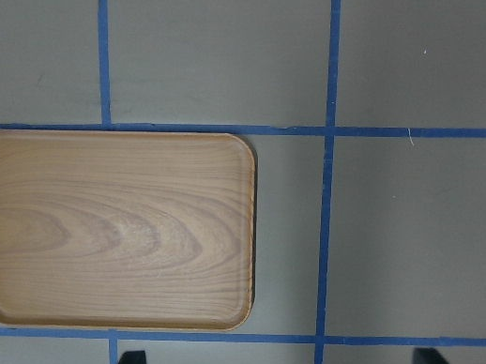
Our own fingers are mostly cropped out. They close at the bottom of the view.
**Compute the depth of the tray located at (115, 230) in camera coordinates. Use mm. Format: JSON**
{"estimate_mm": 490}

**Give the lateral move that would center the gripper on the tray. Use mm. Format: JSON Count right as positive.**
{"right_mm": -156}

